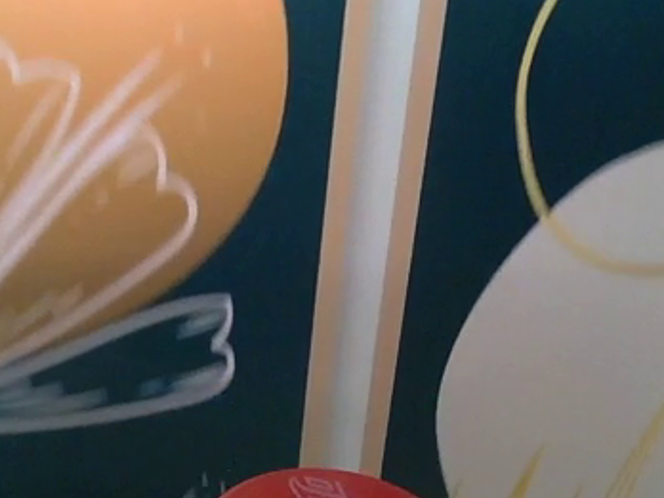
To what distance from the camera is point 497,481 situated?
1.285ft

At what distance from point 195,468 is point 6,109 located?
6.74 inches

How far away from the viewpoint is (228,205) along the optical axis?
30.1 cm

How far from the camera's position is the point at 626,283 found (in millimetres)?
381

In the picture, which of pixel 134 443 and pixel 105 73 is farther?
pixel 134 443

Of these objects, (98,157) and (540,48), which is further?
(540,48)

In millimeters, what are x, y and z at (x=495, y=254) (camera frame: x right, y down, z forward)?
(74, 3, 350)

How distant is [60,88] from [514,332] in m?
0.23

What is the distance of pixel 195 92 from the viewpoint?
284 mm

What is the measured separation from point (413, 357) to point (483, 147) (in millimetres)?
100

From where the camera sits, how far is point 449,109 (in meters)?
0.32

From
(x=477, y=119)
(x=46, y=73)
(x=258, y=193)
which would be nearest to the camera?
(x=46, y=73)

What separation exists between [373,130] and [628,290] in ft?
0.54

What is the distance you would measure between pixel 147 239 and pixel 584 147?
7.84 inches

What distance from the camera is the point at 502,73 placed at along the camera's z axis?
32.4cm

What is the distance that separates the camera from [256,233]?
30.9cm

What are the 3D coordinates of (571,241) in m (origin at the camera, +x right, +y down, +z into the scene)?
(0.113, -0.003, 0.362)

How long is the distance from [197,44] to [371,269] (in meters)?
0.12

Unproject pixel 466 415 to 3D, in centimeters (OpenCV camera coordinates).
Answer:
(6.6, 8.2, 37.2)

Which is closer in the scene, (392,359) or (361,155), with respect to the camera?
(361,155)

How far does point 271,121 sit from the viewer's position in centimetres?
29.7

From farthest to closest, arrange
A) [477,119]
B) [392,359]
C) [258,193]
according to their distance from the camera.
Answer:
[392,359]
[477,119]
[258,193]

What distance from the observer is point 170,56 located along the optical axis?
27.8cm
